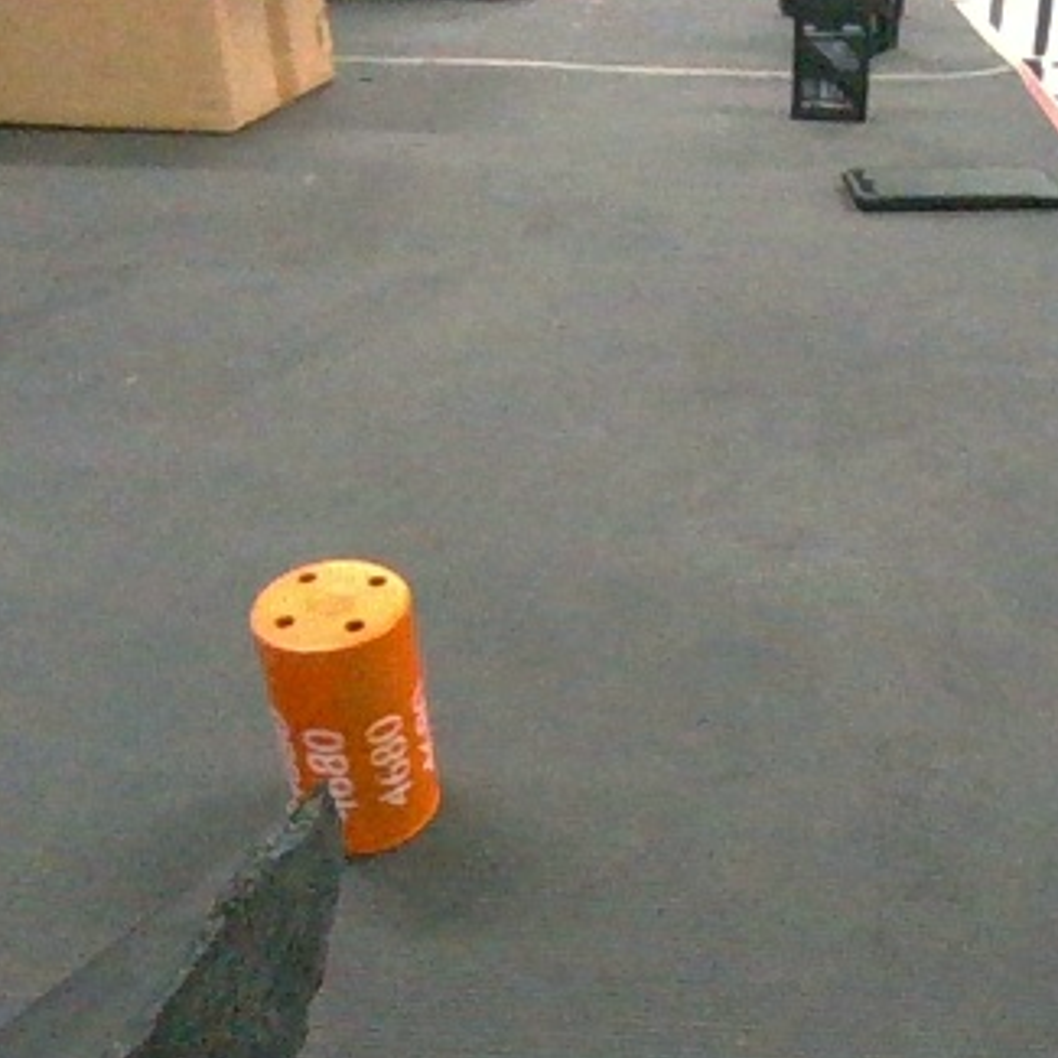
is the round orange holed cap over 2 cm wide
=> yes
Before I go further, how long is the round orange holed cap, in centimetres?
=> approx. 9.0 cm
